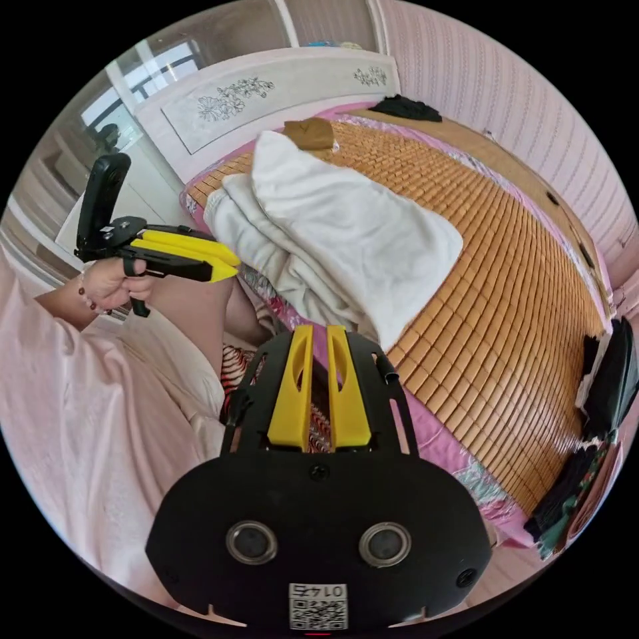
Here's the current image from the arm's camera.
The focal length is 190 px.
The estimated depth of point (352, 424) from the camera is 62 mm.
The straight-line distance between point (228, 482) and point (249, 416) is 27 mm.
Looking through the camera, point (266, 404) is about 69 mm away.
